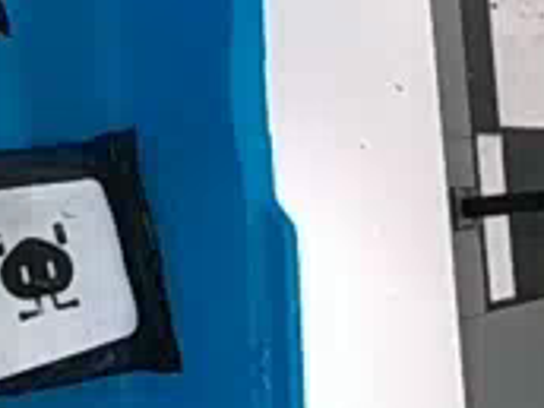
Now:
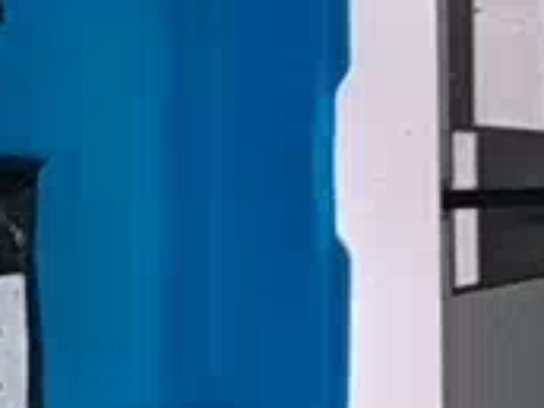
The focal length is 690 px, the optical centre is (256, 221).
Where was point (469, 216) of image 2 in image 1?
[499, 225]
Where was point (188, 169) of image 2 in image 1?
[68, 127]
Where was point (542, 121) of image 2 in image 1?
out of view
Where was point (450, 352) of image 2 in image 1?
[490, 373]
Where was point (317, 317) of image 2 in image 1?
[252, 328]
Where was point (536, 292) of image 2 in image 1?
out of view
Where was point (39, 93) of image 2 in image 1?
out of view
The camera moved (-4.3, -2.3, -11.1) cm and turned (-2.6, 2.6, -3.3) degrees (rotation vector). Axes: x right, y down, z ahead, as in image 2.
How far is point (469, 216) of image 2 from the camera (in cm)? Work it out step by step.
Same point in image 1: (499, 225)
Lens distortion: small
Without the rotation = (499, 225) rotated by (2.6, -2.6, 3.3) degrees = (465, 207)
Shift in y = 207 - 216 = -9 px, too small to triangulate
Depth by eye ≈ 184.3 cm
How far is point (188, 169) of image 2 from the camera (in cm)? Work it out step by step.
Same point in image 1: (68, 127)
Lens distortion: small
Without the rotation = (68, 127) rotated by (2.6, -2.6, 3.3) degrees = (39, 82)
Shift in x = 39 - 188 = -149 px
Pixels from centre = 39 - 256 = -217 px
Depth = (focal length · move right - pixels from centre · move ahead) / shift = (690 · (-4.3) - (-217) · (-11.1)) / (-149) = (-2967 - 2408.7) / (-149) = -5375.7 / (-149) = 36.1 cm
